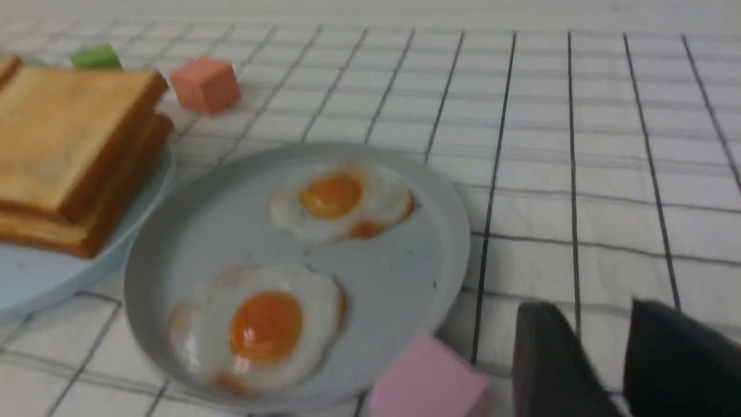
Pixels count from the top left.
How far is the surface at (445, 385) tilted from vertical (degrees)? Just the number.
87
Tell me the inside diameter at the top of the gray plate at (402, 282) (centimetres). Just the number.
17.4
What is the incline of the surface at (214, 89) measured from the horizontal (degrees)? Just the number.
87
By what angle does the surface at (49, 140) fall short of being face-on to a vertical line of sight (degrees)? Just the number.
14
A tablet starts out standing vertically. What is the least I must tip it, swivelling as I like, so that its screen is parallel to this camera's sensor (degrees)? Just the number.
42
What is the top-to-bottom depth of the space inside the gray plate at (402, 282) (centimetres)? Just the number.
1.4
